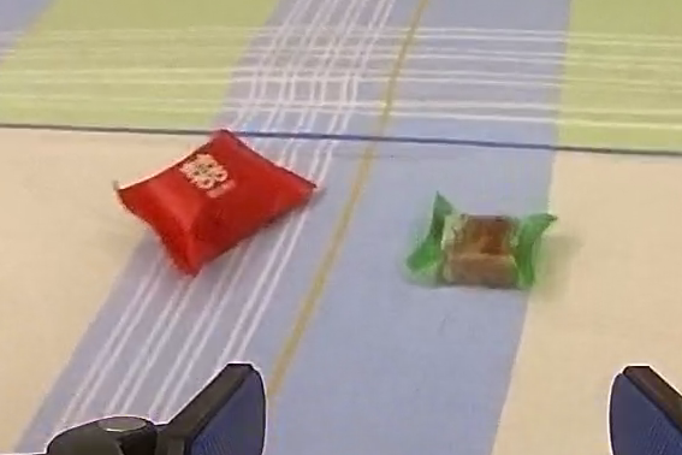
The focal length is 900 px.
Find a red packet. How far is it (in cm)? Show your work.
Position in the image: (220, 196)
Opposite edges: (191, 153), (247, 237)
Apparent span = sqrt((247 - 191)^2 + (237 - 153)^2) = 101 px
Actual span ≈ 3.7 cm
Distance = focal length * actual span / apparent span = 900 * 3.7 / 101 = 33.0 cm
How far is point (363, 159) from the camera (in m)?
0.351
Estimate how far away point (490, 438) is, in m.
0.249
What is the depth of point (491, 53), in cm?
39.6
